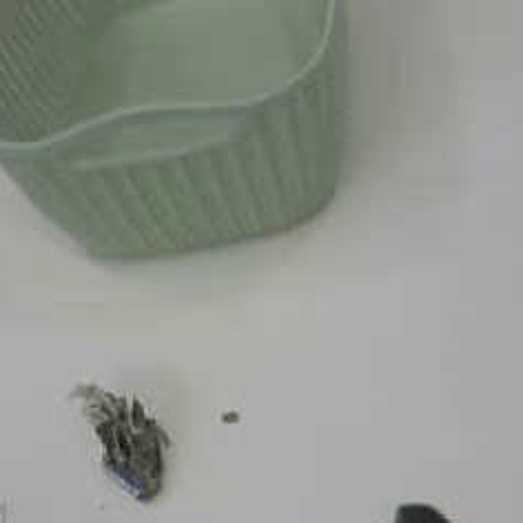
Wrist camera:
### longest dimension the paper scraps
About 44 millimeters

### What's the camera depth reading for the basket?
About 424 millimeters

### Looking at the paper scraps, how wide is it?
About 24 millimeters

### Tell me the distance from the viewpoint to the paper scraps.
About 413 millimeters

